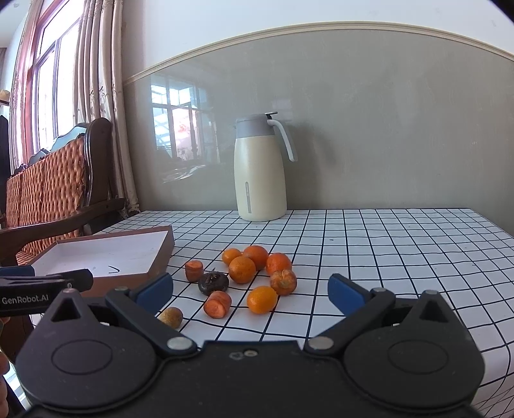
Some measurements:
Vertically in the frame, which direction is the dark purple fruit at pixel <211, 282> from the cream thermos jug at pixel <259, 177>: down or up?

down

to bring the cream thermos jug at pixel <259, 177> to the round orange at pixel <263, 298>, closer to camera or farther from camera?

closer

I'm curious, is the round orange at pixel <263, 298> wider than 50 mm?

no

